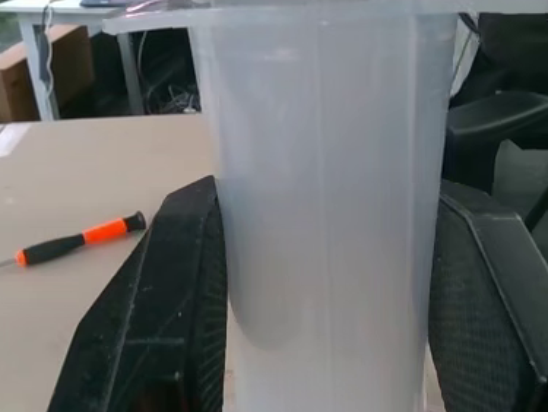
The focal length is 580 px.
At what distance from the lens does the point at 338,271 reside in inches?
3.35

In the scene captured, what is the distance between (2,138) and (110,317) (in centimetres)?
57.5

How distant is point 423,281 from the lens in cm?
8.7

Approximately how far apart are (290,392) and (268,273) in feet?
0.075

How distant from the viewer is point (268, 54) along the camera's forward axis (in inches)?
2.93

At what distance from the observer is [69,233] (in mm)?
421

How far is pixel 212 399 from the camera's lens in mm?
74

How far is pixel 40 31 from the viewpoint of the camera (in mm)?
1128

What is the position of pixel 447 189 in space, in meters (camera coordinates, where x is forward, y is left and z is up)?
(0.088, -0.026, 0.003)

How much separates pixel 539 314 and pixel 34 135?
0.592 m

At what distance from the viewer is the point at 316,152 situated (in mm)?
78

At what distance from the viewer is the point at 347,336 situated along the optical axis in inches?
3.55

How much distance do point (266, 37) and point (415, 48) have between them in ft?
0.063

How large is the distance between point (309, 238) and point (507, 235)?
27mm

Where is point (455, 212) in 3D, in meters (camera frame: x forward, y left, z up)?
(0.082, -0.025, -0.001)

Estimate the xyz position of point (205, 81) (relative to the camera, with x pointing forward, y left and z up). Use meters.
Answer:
(0.079, 0.010, 0.017)

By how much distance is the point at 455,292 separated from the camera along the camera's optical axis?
79 mm

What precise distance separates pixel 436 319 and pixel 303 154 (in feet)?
0.108
